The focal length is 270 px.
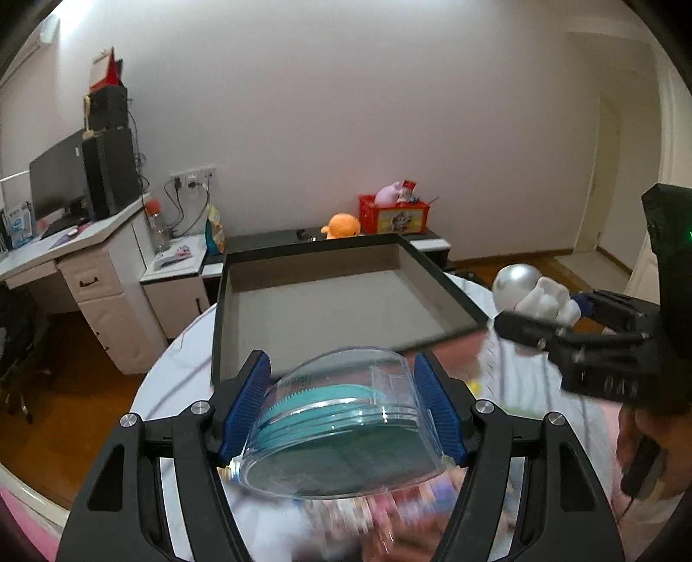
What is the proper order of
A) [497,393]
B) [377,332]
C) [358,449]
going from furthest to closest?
[377,332] → [497,393] → [358,449]

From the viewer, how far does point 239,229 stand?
132.5 cm

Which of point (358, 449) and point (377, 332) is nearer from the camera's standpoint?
point (358, 449)

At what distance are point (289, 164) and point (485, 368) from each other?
1247 millimetres

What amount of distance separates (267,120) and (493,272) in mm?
1850

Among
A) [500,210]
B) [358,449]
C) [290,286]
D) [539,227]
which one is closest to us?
[358,449]

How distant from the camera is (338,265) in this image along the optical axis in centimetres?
42.3

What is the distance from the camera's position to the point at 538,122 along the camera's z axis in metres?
1.352

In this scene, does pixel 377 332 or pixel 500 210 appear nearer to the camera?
pixel 377 332

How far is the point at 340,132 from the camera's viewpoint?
3.892ft

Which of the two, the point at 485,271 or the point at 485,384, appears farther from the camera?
the point at 485,271

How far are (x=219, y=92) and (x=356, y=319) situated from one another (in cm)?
125.3

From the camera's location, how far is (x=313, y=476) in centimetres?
8.2

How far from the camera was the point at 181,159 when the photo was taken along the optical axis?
1.036 m

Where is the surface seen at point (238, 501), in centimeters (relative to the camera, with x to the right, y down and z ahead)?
(-8.0, 17.3, 14.8)

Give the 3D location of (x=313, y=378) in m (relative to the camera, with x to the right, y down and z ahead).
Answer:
(-0.010, 0.036, 0.098)

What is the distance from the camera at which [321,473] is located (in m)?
0.081

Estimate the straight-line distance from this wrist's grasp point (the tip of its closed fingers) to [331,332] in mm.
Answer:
189

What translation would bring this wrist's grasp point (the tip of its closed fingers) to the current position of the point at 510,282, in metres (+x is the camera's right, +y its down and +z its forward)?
(0.117, -0.036, 0.025)

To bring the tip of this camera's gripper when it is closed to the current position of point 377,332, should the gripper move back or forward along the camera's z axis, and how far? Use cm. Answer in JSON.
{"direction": "forward", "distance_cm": 18.6}

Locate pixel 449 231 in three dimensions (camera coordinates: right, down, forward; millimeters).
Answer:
(749, -365, 1684)

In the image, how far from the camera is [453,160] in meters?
1.408

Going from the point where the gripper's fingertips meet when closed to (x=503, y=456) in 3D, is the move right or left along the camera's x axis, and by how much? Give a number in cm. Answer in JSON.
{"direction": "right", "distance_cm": 4.4}

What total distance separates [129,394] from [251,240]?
1014mm

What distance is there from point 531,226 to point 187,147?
2.616 meters

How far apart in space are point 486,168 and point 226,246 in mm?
1690

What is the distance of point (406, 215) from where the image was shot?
1285 mm
